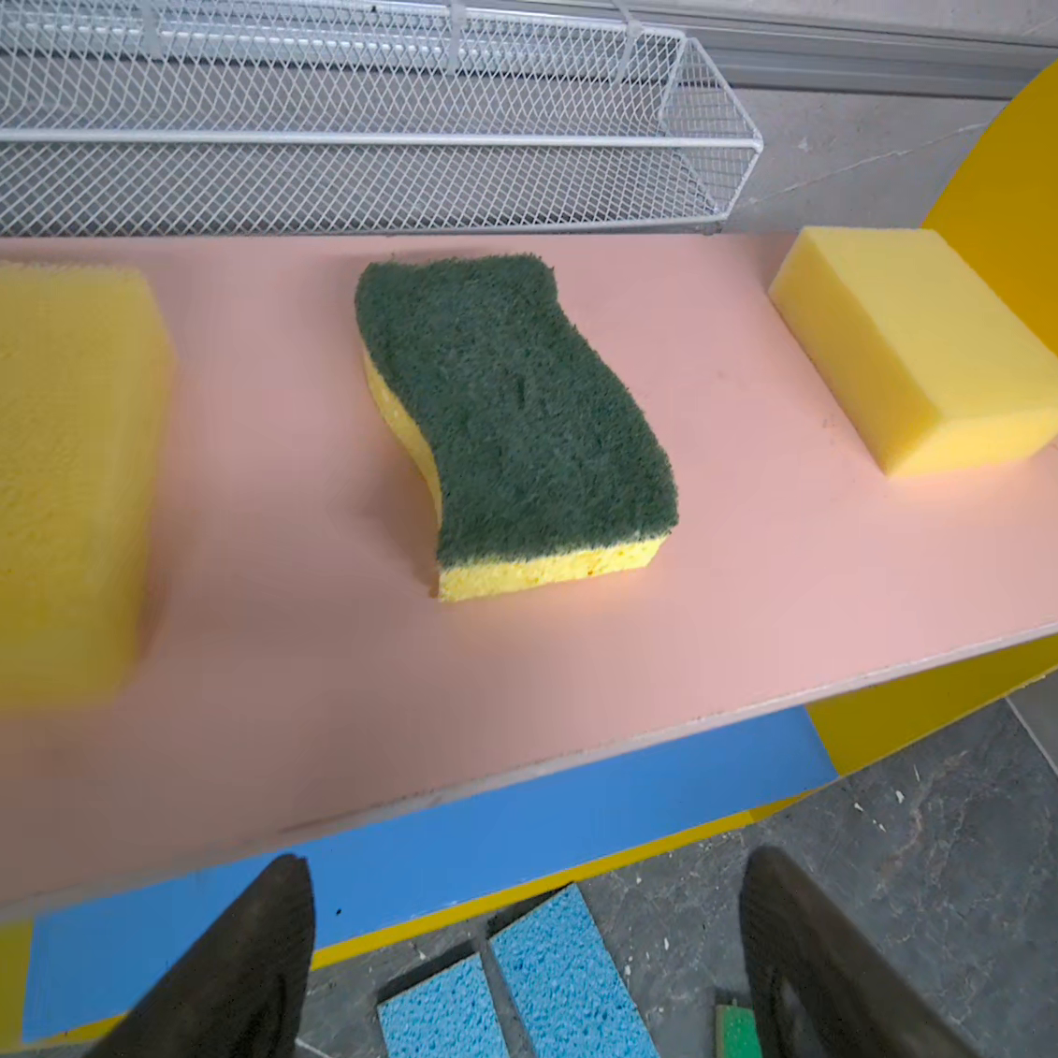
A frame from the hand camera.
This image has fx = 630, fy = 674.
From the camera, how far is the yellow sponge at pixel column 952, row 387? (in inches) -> That's 8.2 inches.
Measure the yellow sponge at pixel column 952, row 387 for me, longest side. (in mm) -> Estimated 111 millimeters.
